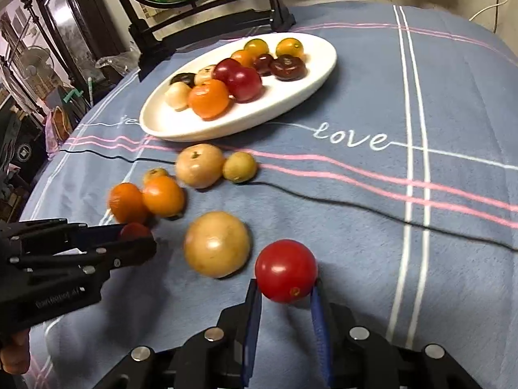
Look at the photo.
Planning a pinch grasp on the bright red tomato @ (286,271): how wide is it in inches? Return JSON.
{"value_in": 1.1}
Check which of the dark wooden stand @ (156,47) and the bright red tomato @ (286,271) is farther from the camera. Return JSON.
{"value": "dark wooden stand"}
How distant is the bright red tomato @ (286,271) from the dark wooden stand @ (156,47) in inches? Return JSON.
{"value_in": 25.3}
